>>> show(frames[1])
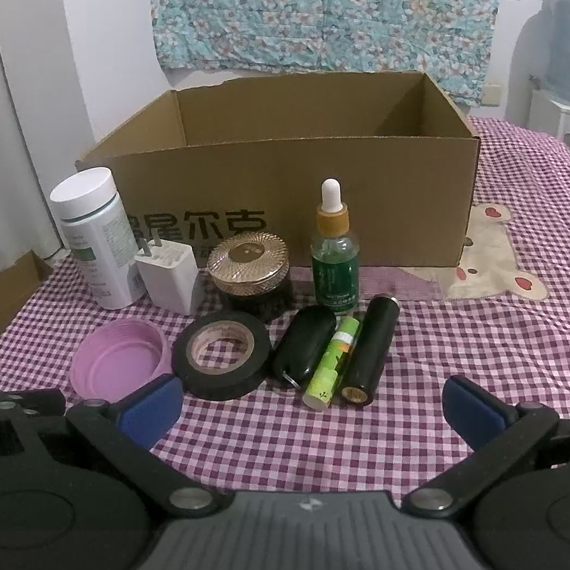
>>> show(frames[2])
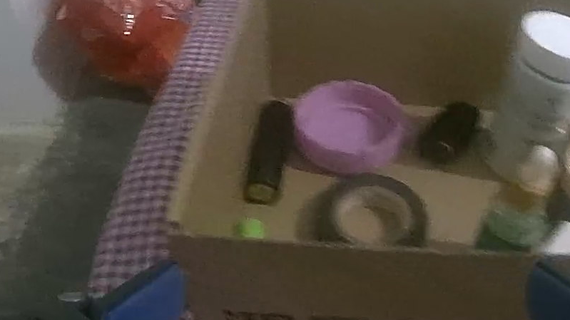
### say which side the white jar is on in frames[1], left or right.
left

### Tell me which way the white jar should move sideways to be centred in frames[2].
left

